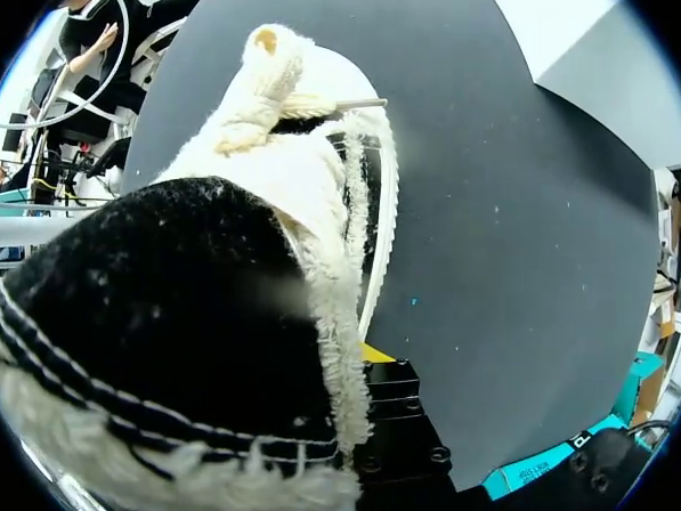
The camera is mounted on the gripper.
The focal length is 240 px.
Point (406, 286) sits fourteen centimetres from the camera.
The estimated depth of point (440, 418) from the camera is fourteen centimetres.
Point (392, 319) has a depth from the camera of fourteen centimetres.
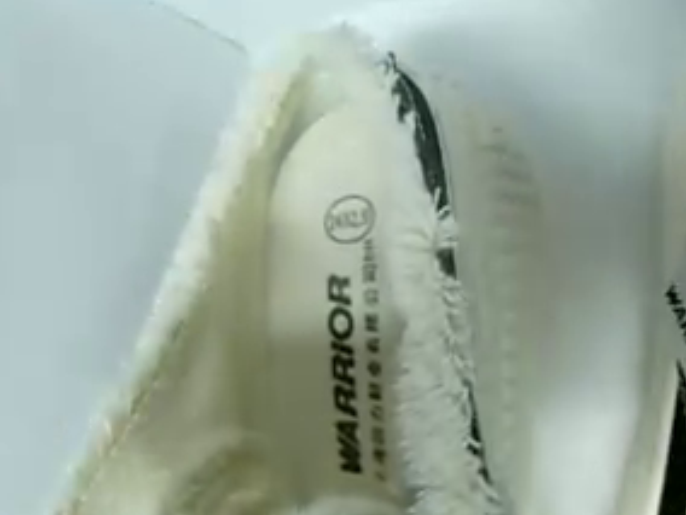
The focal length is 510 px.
Point (409, 351) sits nine centimetres from the camera.
The estimated depth of point (380, 373) from the camera is ten centimetres.
Point (667, 78) has a depth from the camera of thirteen centimetres.
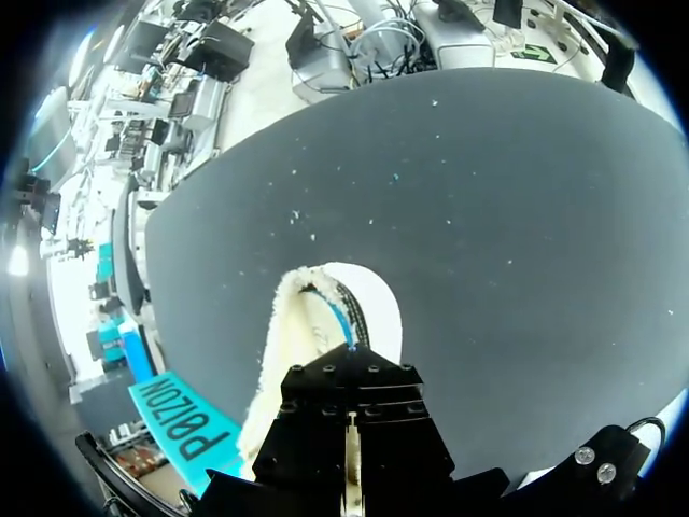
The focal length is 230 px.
Point (458, 371) sits fourteen centimetres from the camera.
The estimated depth of point (195, 158) from the camera is one hundred forty-one centimetres.
Point (229, 303) has a depth from the camera of twenty-four centimetres.
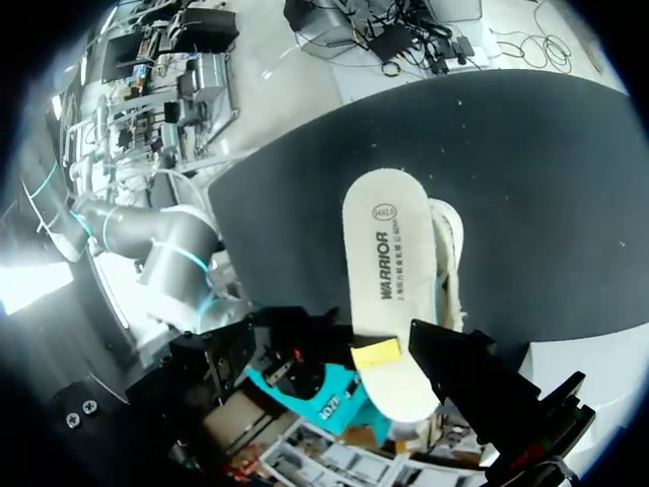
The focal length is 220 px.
Point (148, 299) sits twenty centimetres from the camera.
The estimated depth of point (200, 289) from the camera is twenty-seven centimetres.
Point (190, 160) has a depth from the camera of two hundred seventeen centimetres.
